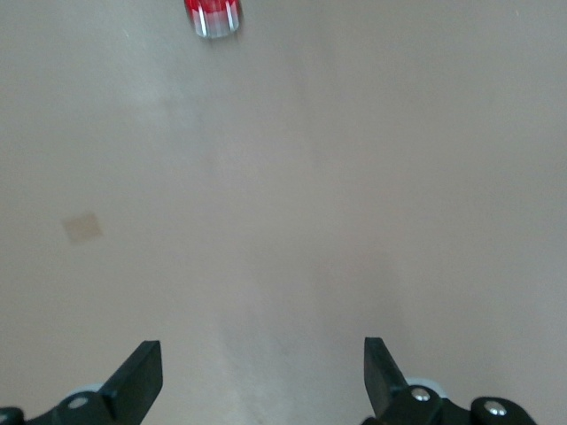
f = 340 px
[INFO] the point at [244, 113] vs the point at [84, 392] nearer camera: The point at [84, 392]
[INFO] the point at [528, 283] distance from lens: 35.6 cm
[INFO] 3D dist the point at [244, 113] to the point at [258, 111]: 1.3 cm
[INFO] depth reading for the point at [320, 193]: 32.7 cm
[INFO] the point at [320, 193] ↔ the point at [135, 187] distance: 16.9 cm
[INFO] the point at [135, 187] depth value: 30.8 cm
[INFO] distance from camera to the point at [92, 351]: 31.1 cm
